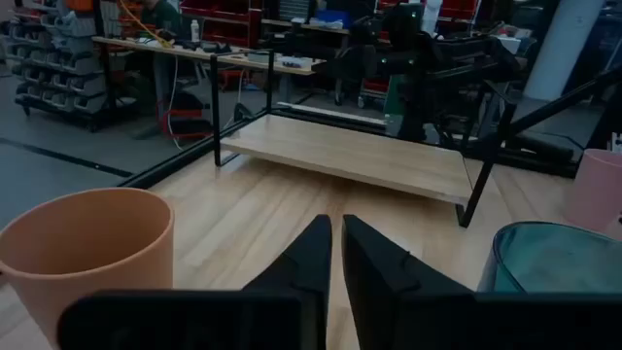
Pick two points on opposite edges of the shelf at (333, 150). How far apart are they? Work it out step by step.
Actual size ≈ 39.7 cm
Opposite edges: (239, 130), (467, 180)
Apparent size = √((467 − 239)² + (180 − 130)²) = 233 px
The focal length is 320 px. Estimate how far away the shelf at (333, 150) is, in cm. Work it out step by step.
Depth = focal length × actual size / apparent size = 320 × 39.7 / 233 = 54.5 cm
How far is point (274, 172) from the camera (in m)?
0.54
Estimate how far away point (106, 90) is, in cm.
280.2
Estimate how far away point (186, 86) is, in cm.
294.1
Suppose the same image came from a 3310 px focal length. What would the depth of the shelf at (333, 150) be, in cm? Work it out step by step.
Depth = focal length × actual size / apparent size = 3310 × 39.7 / 233 = 564.0 cm
